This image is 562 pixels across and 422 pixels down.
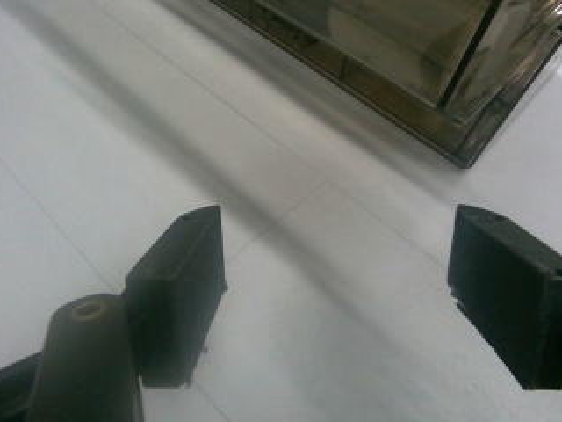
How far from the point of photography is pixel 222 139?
0.18 metres

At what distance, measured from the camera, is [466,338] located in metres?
0.13

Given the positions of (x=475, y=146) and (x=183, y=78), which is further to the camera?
(x=183, y=78)

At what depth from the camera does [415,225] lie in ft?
0.52

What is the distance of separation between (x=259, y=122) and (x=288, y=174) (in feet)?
0.11

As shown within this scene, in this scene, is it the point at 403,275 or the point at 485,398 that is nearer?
the point at 485,398

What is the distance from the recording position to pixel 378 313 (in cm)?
13.6

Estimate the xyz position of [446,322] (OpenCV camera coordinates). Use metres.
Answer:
(0.061, 0.041, 0.136)

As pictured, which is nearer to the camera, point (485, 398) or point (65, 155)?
point (485, 398)

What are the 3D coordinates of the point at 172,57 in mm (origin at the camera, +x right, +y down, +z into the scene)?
(-58, -83, 209)

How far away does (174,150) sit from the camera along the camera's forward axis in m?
0.17

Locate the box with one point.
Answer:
[422,71]

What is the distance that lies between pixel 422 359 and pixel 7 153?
0.589 ft

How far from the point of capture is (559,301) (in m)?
0.06

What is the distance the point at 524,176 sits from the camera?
0.597ft

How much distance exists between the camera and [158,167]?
0.540 ft

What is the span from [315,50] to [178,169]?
9.9cm

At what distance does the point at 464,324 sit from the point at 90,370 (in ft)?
0.42
